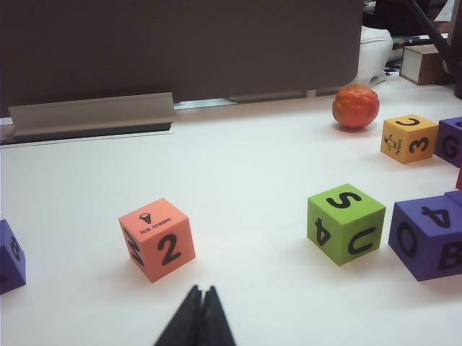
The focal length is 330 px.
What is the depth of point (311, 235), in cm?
34.0
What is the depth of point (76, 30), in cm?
67.6
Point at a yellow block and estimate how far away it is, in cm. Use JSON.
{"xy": [409, 139], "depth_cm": 44.8}
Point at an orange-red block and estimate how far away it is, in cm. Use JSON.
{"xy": [157, 240], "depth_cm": 29.8}
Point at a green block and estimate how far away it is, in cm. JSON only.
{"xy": [344, 223], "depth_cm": 28.7}
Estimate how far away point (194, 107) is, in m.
0.78
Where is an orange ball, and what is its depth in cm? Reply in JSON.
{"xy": [355, 107], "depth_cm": 54.6}
